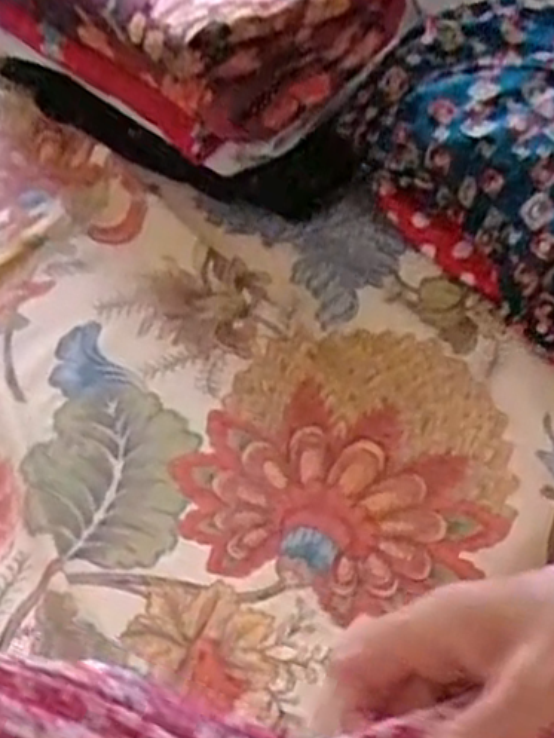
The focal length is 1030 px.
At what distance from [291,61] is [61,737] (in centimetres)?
41.1

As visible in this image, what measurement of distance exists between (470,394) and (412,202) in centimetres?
13.3

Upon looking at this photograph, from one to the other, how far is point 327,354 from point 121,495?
0.15m

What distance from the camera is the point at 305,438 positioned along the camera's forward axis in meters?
0.58

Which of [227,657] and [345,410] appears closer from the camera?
[227,657]

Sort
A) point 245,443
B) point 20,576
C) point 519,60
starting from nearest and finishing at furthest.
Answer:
1. point 20,576
2. point 245,443
3. point 519,60

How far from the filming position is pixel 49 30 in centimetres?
74.1

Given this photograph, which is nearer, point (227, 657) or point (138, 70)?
point (227, 657)

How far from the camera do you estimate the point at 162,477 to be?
1.878 ft

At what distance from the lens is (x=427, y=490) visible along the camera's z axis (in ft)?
1.81

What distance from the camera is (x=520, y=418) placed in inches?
22.79

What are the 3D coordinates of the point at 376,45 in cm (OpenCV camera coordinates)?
(6.1, -19.6, 68.0)

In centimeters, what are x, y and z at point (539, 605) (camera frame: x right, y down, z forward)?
(9.3, 8.4, 35.8)

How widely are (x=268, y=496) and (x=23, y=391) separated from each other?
169 millimetres

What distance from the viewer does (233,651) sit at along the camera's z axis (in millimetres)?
496

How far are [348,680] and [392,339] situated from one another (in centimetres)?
28.5

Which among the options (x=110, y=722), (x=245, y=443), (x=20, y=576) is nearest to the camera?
(x=110, y=722)

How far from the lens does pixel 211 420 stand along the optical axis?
596 millimetres

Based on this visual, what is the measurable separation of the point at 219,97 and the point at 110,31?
0.295ft

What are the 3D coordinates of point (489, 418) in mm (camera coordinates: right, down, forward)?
(118, 29, 576)

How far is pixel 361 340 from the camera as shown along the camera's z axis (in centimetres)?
62.5

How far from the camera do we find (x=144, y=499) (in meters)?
0.56

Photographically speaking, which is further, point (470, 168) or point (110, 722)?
point (470, 168)
